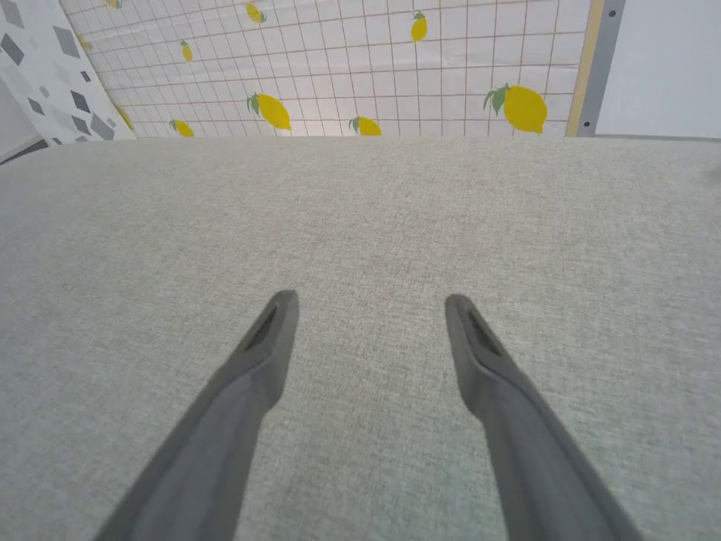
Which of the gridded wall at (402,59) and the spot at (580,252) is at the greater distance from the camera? gridded wall at (402,59)
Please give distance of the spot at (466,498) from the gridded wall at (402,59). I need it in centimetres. 80.7
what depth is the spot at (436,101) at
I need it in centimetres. 78.0
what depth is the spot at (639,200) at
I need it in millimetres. 213
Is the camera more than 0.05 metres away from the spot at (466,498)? yes
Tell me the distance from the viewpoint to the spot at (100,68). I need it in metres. 1.046
